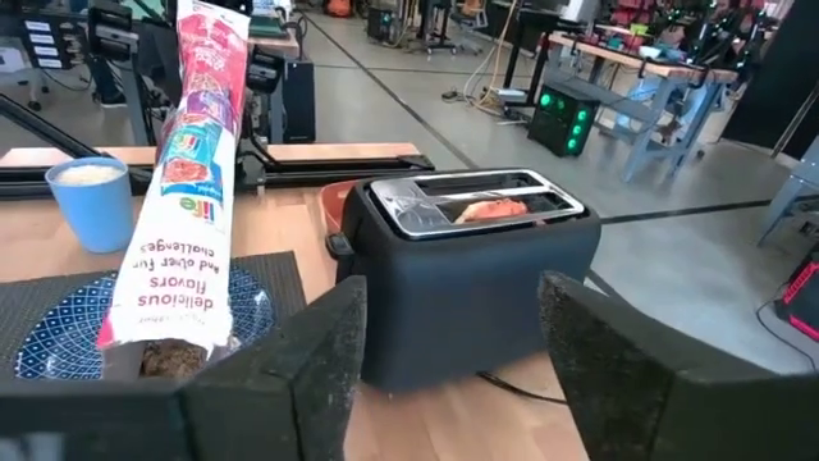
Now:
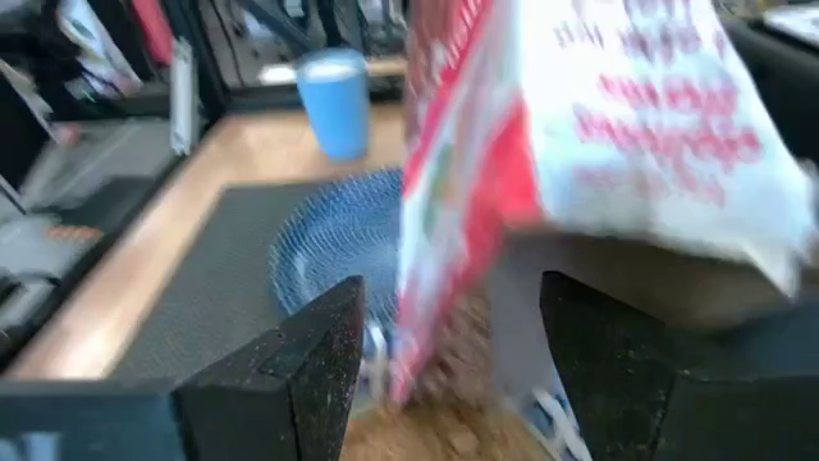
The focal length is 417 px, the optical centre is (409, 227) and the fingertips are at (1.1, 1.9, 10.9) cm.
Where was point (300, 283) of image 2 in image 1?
[50, 378]
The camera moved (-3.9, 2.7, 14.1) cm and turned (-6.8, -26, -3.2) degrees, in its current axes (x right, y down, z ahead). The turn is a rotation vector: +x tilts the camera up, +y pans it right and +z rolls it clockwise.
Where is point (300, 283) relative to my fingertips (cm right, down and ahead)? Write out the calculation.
Same point in image 1: (50, 378)
Lens distortion: small
Without the rotation = (50, 378) rotated by (6.8, 26, 3.2) degrees = (300, 287)
Parallax in y = 287 − 283 = 4 px, too small to triangulate
Estimated depth ≈ 32.0 cm
Right of the camera = (x − centre x) × depth ÷ focal length = (300 − 409) × 32.0 ÷ 417 = -8.4 cm
Down from the camera = (y − centre y) × depth ÷ focal length = (283 − 227) × 32.0 ÷ 417 = 4.3 cm
Offset = (right, down, depth) − fingertips = (-8.4, 4.3, 32.0) − (1.1, 1.9, 10.9) = (-9.5, 2.4, 21.1) cm
Between the fingers? no
